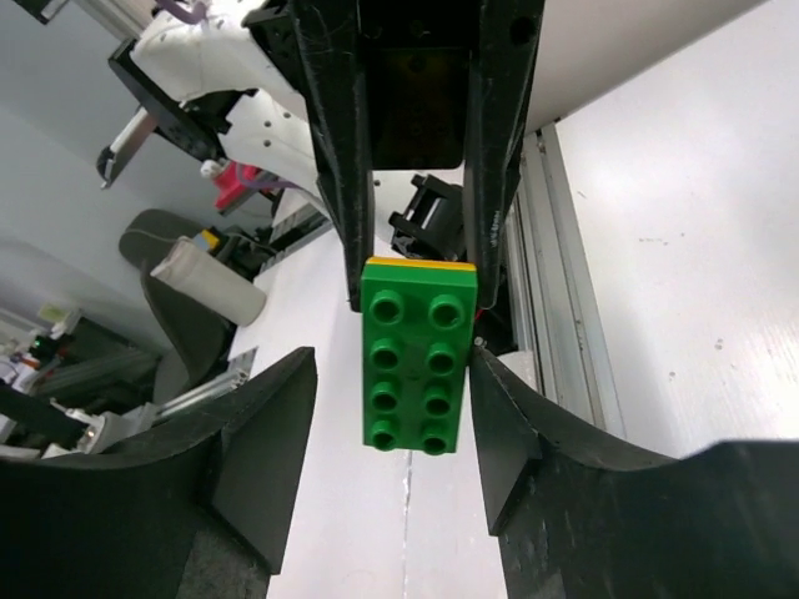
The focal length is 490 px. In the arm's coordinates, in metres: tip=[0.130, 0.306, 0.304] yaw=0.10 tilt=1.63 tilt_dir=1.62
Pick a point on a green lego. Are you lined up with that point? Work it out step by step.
Green lego: at (417, 302)
Where the gripper would land if it went straight down: (674, 577)
Offset right in the picture ≈ 0.022 m (as if seen from straight overhead; perspective puts the point's pixel left of the landing spot)
Offset up in the picture ≈ -0.001 m
Picture right, in the arm's axes = (cos(yaw), sin(yaw)) = (cos(0.10), sin(0.10)) = (0.995, 0.100)
Picture up, in the arm's axes = (-sin(yaw), cos(yaw)) = (-0.100, 0.995)
Move = offset right × picture right + offset up × picture up = 0.022 × (0.995, 0.100) + (-0.001) × (-0.100, 0.995) = (0.022, 0.001) m
Target = tip + move = (0.130, 0.306) + (0.022, 0.001) = (0.152, 0.307) m
Distance to move = √(0.022² + 0.001²) = 0.022 m
Lined up (within 0.02 m)? 0.022 ≥ 0.02, so no
